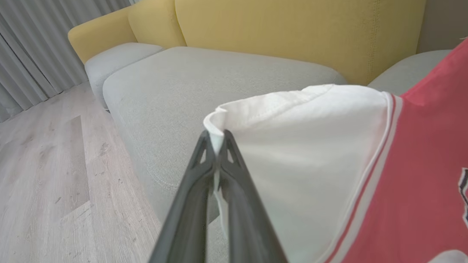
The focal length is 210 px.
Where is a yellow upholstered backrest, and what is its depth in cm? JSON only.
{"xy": [323, 9], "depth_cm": 54.9}
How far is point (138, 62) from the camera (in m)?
1.136
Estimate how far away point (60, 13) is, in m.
2.509
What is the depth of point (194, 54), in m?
0.964
